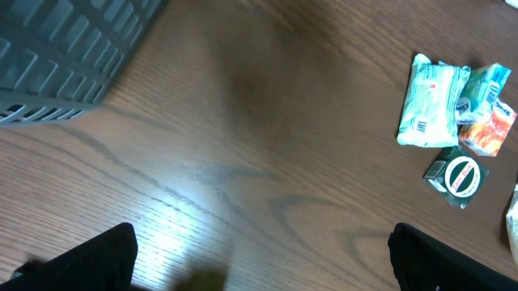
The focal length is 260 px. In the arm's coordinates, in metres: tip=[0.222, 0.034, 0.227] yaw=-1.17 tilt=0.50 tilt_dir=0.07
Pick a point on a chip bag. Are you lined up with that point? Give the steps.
Chip bag: pixel (429, 130)
Where the gripper would land: (226, 174)
Gap right in the picture ≈ 0.262 m
Gap up in the picture ≈ 0.060 m
Picture right, in the arm's axes = (cos(yaw), sin(yaw)) = (cos(-1.17), sin(-1.17)) = (0.390, -0.921)
Picture up, in the arm's axes = (-sin(yaw), cos(yaw)) = (0.921, 0.390)
Move = gap right * picture right + gap up * picture up = 0.262 * (0.390, -0.921) + 0.060 * (0.921, 0.390) = (0.157, -0.218) m
New position = tip + move = (0.222, 0.034) + (0.157, -0.218) = (0.379, -0.184) m
Length of the move = sqrt(0.157^2 + (-0.218)^2) = 0.269 m
Lined up (within 0.02 m)? 0.269 >= 0.02, so no
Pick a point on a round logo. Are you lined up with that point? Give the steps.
Round logo: pixel (463, 170)
Where the gripper would land: (226, 174)
Gap right in the picture ≈ 0.320 m
Gap up in the picture ≈ 0.006 m
Picture right, in the arm's axes = (cos(yaw), sin(yaw)) = (cos(-1.17), sin(-1.17)) = (0.390, -0.921)
Picture up, in the arm's axes = (-sin(yaw), cos(yaw)) = (0.921, 0.390)
Move = gap right * picture right + gap up * picture up = 0.320 * (0.390, -0.921) + 0.006 * (0.921, 0.390) = (0.130, -0.292) m
New position = tip + move = (0.222, 0.034) + (0.130, -0.292) = (0.352, -0.258) m
Length of the move = sqrt(0.130^2 + (-0.292)^2) = 0.320 m
Lined up (within 0.02 m)? 0.320 >= 0.02, so no
